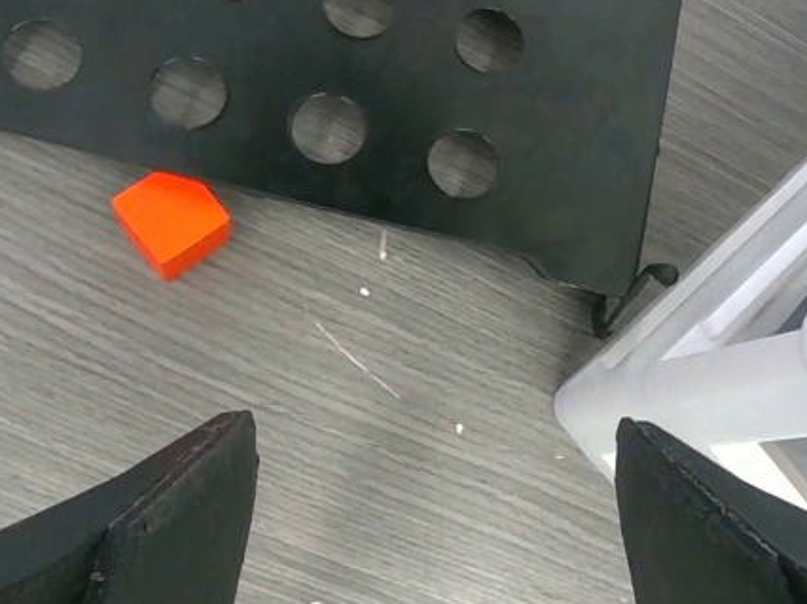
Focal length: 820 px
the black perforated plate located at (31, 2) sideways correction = Left: 4.7 inches.
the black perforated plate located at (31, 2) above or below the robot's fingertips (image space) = Above.
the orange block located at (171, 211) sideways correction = Left: 3.1 inches.
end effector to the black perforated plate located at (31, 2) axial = 5.9 inches.
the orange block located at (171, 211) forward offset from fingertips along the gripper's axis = 4.0 inches.
